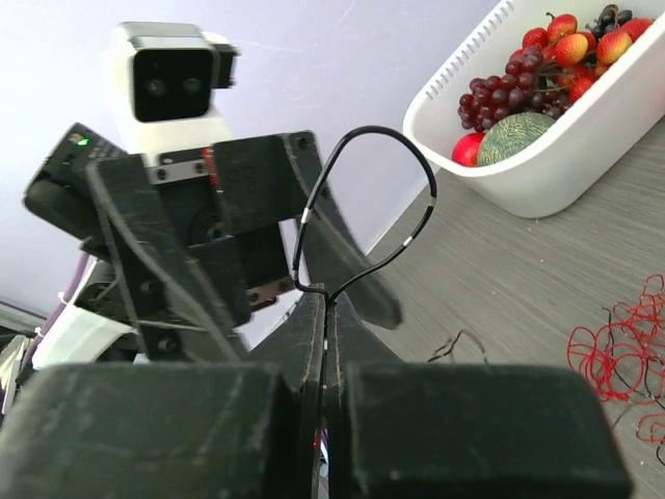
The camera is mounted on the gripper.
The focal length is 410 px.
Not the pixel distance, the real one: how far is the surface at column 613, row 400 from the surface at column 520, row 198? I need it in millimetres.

about 245 millimetres

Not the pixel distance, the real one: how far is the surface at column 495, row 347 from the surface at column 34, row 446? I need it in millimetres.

about 536 millimetres

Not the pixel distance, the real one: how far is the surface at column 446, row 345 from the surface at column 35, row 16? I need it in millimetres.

about 689 millimetres

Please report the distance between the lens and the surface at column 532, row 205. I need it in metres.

about 0.520 metres

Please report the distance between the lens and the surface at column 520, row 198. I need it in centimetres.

about 50.9 centimetres

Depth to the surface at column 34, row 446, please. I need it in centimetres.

about 3.1 centimetres

